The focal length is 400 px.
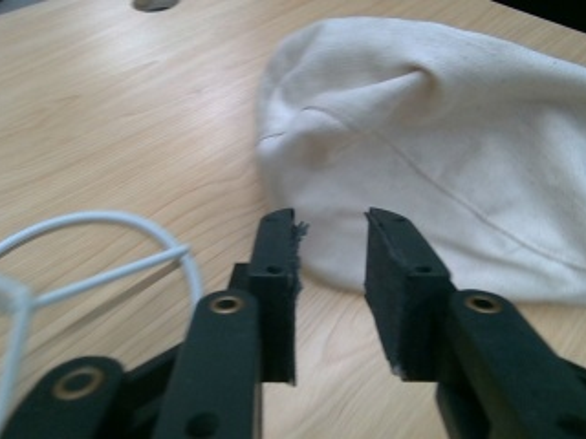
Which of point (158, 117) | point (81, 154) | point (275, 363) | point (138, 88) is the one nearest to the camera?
point (275, 363)

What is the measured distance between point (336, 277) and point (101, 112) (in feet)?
0.722

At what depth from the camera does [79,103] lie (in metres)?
0.306

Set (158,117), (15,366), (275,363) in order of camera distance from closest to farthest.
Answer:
(275,363) < (15,366) < (158,117)

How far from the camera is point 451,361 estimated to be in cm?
7.1

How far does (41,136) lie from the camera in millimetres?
282

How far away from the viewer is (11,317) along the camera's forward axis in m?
0.197

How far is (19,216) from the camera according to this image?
0.237 m

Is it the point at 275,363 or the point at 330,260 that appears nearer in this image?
the point at 275,363

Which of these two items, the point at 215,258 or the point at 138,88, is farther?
the point at 138,88

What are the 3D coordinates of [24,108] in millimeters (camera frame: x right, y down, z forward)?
(-206, -85, 302)

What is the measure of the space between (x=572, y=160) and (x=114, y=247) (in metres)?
0.245

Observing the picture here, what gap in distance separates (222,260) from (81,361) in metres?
0.152

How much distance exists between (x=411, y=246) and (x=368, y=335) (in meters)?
0.115

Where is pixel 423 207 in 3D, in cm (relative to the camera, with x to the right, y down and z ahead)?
(7.0, -0.6, 21.3)

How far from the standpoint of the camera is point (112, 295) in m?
0.204

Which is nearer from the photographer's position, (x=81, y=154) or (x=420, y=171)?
(x=420, y=171)

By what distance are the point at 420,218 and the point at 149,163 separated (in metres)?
0.175

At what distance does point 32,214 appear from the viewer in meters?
0.237

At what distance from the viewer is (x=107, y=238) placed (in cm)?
22.6

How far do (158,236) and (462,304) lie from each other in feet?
0.605

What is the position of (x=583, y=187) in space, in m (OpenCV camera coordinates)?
(0.143, -0.016, 0.195)

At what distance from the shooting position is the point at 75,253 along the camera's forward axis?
220mm
